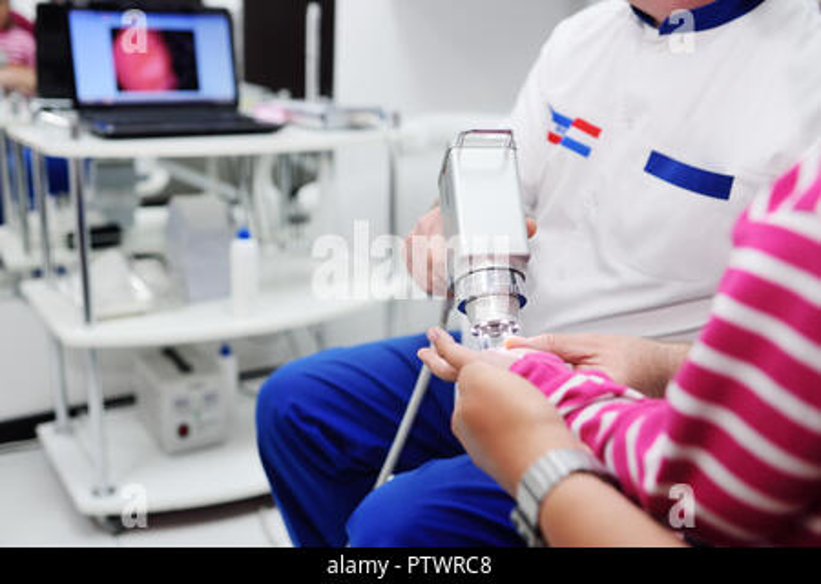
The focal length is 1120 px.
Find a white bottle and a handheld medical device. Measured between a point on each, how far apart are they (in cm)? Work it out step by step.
White bottle: pixel (245, 274), depth ≈ 215.3 cm
Handheld medical device: pixel (478, 250), depth ≈ 127.7 cm
Offset across the image ≈ 39.5 cm
Depth offset = 215.3 − 127.7 = 87.6 cm
Distance = √(offset across the image² + depth offset²) = √(39.5² + 87.6²) = 96.1 cm
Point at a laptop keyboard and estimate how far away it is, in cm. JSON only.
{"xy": [174, 123], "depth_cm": 208.4}
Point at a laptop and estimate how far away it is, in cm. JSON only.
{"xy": [157, 73], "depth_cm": 219.2}
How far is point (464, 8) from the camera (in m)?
2.343
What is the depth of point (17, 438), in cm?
243.2
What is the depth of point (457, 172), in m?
1.291
